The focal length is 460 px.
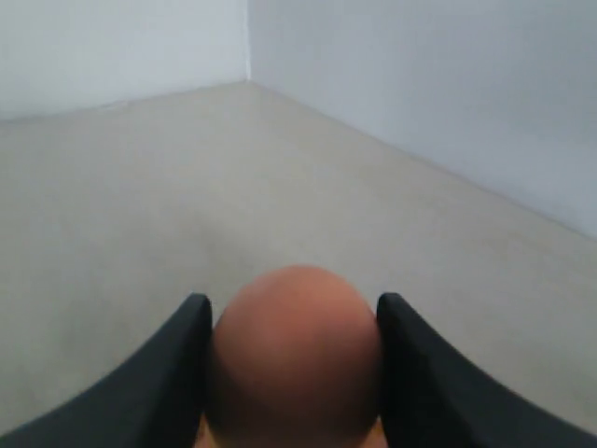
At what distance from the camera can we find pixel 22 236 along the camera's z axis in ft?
1.341

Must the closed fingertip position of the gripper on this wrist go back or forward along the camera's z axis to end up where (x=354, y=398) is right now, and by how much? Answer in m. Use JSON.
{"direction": "back", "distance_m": 0.026}

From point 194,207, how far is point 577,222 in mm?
369

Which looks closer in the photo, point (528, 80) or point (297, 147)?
point (528, 80)

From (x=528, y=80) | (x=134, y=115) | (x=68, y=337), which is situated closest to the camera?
(x=68, y=337)

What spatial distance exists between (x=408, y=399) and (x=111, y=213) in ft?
1.332

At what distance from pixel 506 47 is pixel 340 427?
441mm

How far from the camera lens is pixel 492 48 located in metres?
0.452

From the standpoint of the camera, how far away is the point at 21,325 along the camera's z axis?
32.1 cm

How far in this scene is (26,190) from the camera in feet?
1.556

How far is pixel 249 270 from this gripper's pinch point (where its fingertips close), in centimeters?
26.2

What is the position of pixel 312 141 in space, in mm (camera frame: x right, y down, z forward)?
(21, -83, 603)

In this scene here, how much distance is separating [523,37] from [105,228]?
1.378ft

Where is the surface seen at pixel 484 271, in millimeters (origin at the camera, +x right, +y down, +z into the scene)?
(158, 56, 388)

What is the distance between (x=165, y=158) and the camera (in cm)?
54.9

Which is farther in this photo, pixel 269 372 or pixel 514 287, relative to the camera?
pixel 514 287

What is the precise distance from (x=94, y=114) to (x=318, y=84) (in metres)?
0.323

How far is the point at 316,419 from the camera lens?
91 millimetres

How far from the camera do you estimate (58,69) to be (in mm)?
631

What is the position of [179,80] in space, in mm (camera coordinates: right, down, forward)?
(-188, -199, 742)

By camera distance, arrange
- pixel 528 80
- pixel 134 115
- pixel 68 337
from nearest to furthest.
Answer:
1. pixel 68 337
2. pixel 528 80
3. pixel 134 115

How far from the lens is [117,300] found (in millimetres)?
345

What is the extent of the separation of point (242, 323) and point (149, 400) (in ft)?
0.093

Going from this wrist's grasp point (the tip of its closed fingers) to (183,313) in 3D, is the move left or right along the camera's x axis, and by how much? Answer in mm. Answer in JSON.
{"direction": "left", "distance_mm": 25}

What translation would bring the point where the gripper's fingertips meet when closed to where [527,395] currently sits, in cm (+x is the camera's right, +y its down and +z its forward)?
(14.3, 8.6, 16.7)

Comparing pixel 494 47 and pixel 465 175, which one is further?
pixel 465 175

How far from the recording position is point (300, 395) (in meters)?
0.091
